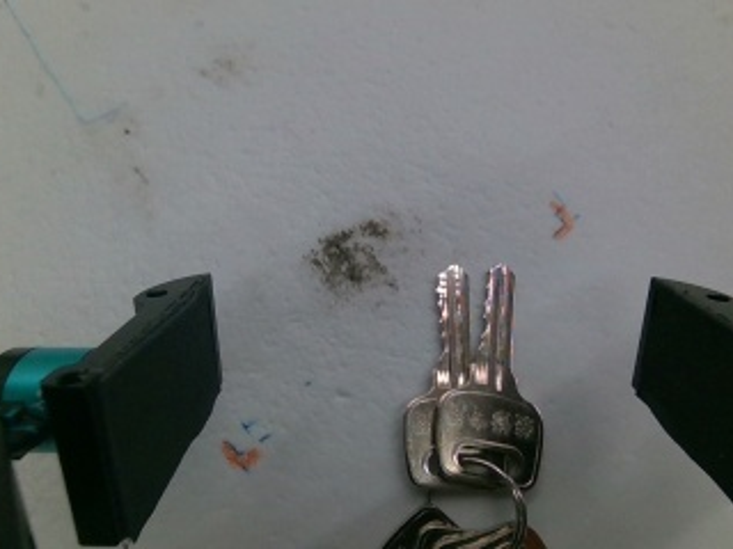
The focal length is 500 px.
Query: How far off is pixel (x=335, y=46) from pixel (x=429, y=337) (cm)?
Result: 9.5
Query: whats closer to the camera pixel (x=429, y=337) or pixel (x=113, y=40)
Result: pixel (x=429, y=337)
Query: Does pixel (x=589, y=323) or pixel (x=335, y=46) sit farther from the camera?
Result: pixel (x=335, y=46)
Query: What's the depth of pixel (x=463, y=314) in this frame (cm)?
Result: 12.1
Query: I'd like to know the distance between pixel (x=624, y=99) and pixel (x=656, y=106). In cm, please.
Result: 0.9
